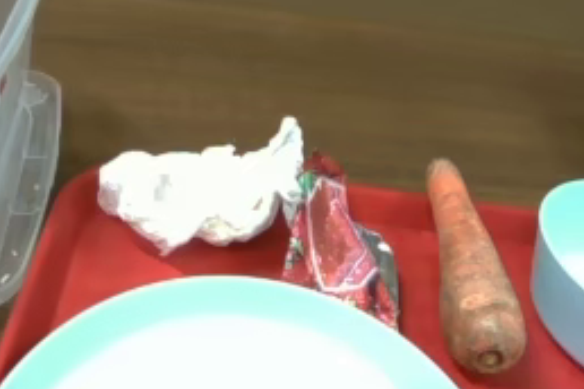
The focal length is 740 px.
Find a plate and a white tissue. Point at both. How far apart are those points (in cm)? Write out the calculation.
Plate: at (202, 365), depth: about 29.0 cm
White tissue: at (209, 195), depth: about 35.1 cm
Gap in the image plane: about 5.9 cm
Depth gap = 35.1 - 29.0 = 6.1 cm
Distance = sqrt(gap in the image plane^2 + depth gap^2) = sqrt(5.9^2 + 6.1^2) = 8.5 cm
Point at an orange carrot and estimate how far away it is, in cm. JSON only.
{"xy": [481, 308], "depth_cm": 31.2}
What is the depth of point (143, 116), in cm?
45.9
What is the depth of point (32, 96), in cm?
43.6
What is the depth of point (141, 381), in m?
0.279
